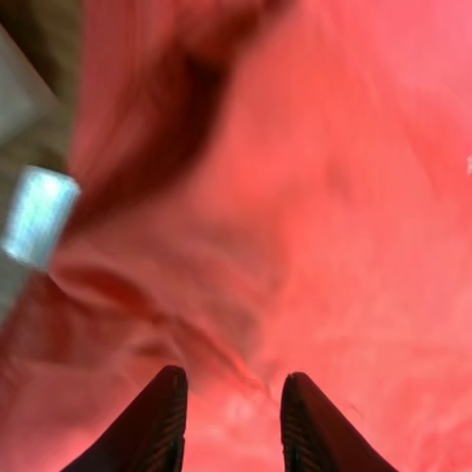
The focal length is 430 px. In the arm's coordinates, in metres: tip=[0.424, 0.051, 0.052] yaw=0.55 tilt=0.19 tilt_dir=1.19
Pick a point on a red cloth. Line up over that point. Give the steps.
Red cloth: at (290, 241)
Spot straight below the gripper: (211, 278)
Offset right in the picture ~ 0.027 m
Offset up in the picture ~ 0.012 m
Picture right, in the arm's axes = (cos(yaw), sin(yaw)) = (cos(0.55), sin(0.55)) = (0.853, 0.523)
Picture up, in the arm's axes = (-sin(yaw), cos(yaw)) = (-0.523, 0.853)
Move = offset right * picture right + offset up * picture up = 0.027 * (0.853, 0.523) + 0.012 * (-0.523, 0.853) = (0.017, 0.024) m
Target = tip + move = (0.424, 0.051) + (0.017, 0.024) = (0.441, 0.075) m
Distance to move = sqrt(0.017**2 + 0.024**2) = 0.029 m
Lined up to begin with (within 0.02 m)? 0.029 >= 0.02, so no
